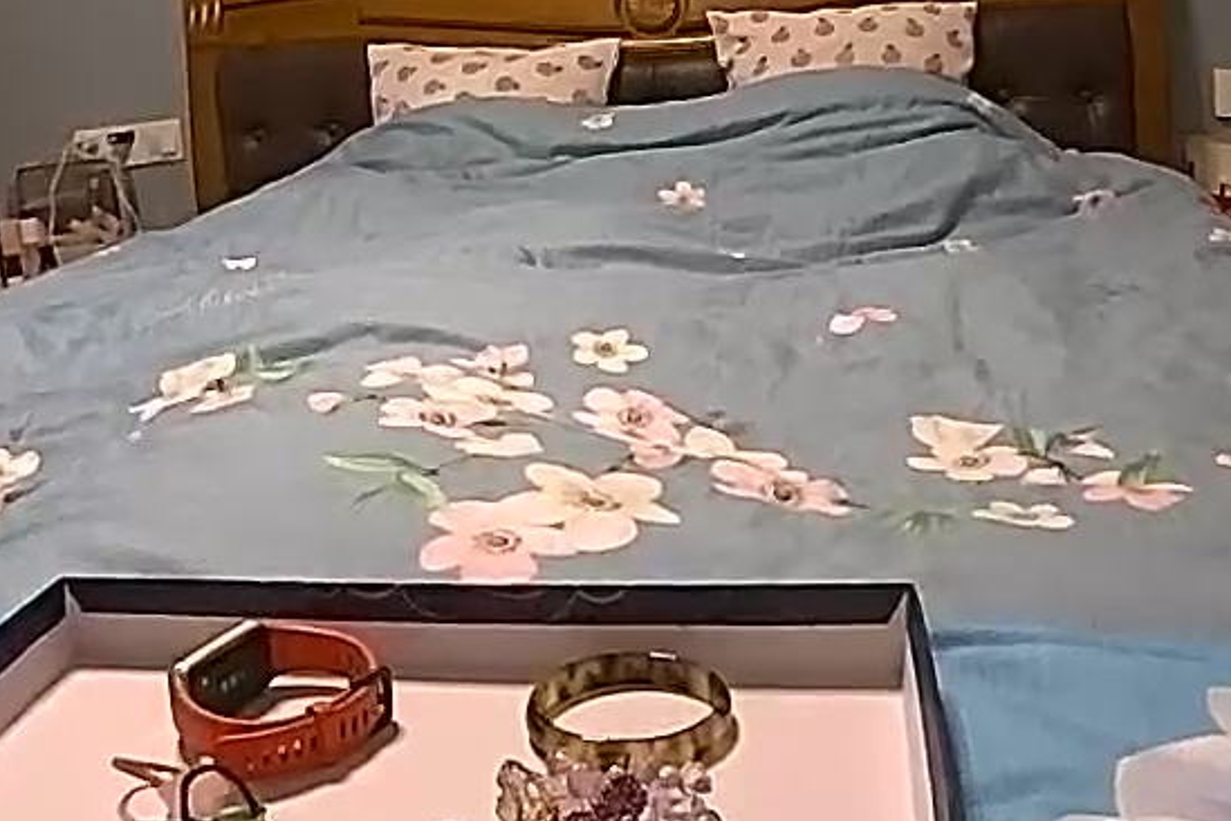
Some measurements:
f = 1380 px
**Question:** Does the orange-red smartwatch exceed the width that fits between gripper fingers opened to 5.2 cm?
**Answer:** Yes.

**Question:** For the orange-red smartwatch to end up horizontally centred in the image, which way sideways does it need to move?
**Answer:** Right.

